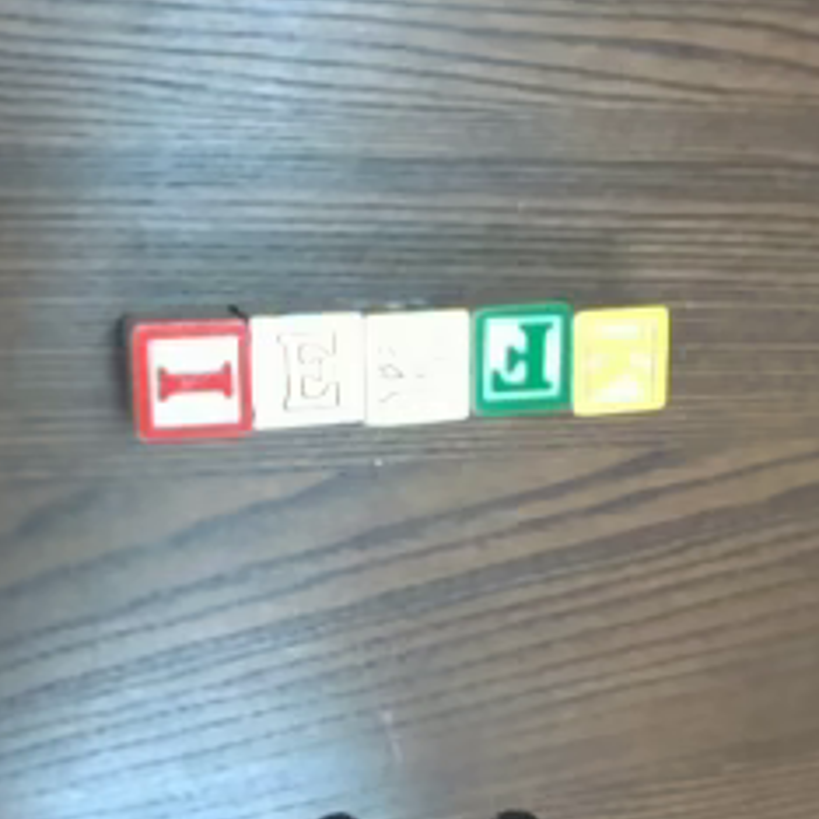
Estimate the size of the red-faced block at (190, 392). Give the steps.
Real size ≈ 2.9 cm
Edge pixels: (190, 323), (190, 439)
Size in the image = 439 - 323 = 116 px
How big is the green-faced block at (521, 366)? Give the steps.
Real size ≈ 3.0 cm
Edge pixels: (521, 306), (521, 414)
Size in the image = 414 - 306 = 108 px
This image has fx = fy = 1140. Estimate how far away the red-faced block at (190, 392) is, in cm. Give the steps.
Distance = focal length * real size / size in the image = 1140 * 2.9 / 116 = 28.5 cm
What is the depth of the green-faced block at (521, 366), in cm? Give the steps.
Distance = focal length * real size / size in the image = 1140 * 3.0 / 108 = 31.7 cm
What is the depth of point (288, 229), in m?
0.32
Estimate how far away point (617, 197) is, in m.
0.34
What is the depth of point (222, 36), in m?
0.30
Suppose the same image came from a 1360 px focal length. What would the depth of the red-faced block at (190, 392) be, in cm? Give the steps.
Distance = focal length * real size / size in the image = 1360 * 2.9 / 116 = 34.0 cm
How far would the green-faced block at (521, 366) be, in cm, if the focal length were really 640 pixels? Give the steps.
Distance = focal length * real size / size in the image = 640 * 3.0 / 108 = 17.8 cm
